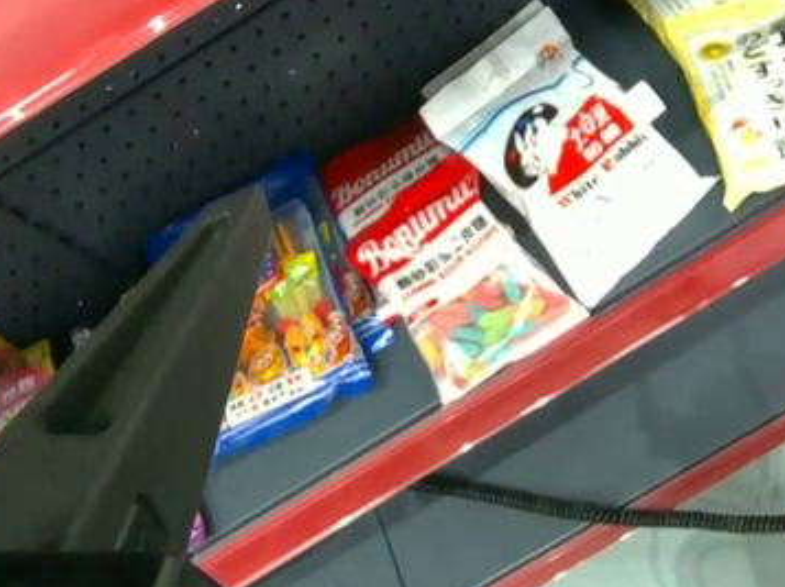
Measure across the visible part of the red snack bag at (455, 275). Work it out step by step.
Real size ~ 16.4 cm
Endpoints: (398, 194), (515, 359)
Size in the image = sqrt((515 - 398)**2 + (359 - 194)**2) = 202 px
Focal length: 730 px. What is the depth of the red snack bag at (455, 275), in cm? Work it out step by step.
Depth = focal length * real size / size in the image = 730 * 16.4 / 202 = 59.3 cm
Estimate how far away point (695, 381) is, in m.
0.890
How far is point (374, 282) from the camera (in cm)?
56.9
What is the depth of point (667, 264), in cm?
54.4
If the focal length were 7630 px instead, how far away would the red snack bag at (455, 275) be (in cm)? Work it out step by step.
Depth = focal length * real size / size in the image = 7630 * 16.4 / 202 = 619.5 cm
